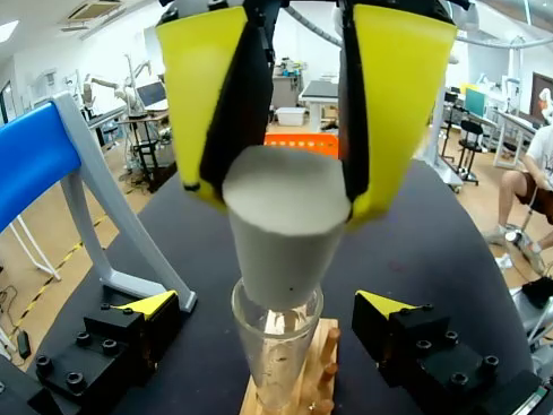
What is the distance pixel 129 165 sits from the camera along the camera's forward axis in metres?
2.472

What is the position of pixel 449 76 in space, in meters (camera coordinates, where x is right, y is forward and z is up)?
(3.823, 3.628, 2.834)

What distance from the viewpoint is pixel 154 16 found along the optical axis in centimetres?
333.0

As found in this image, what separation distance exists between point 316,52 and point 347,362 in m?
5.131

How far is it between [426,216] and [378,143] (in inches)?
16.61

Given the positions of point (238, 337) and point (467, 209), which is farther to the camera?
point (467, 209)

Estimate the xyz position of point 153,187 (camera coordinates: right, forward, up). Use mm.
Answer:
(-1185, 2097, 197)

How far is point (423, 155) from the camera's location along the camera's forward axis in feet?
6.885

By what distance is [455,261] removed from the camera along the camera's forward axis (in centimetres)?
29.8

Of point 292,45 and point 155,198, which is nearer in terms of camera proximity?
point 155,198

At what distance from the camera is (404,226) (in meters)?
0.377

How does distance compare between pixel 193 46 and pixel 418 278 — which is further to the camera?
pixel 418 278

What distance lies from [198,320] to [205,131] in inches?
10.15

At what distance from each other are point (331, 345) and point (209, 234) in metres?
0.272

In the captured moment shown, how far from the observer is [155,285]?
0.281 m

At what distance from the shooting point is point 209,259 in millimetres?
338

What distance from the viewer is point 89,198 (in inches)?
82.73
